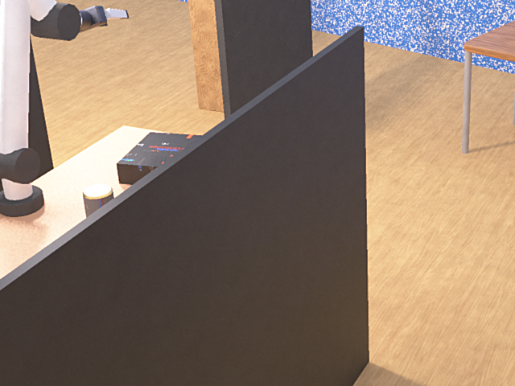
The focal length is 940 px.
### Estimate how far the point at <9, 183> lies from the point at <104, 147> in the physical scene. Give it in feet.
1.3

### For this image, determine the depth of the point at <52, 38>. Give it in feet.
7.1

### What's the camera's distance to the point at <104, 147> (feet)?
8.4

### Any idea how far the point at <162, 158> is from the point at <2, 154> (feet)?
1.3

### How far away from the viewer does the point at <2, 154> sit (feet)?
7.1

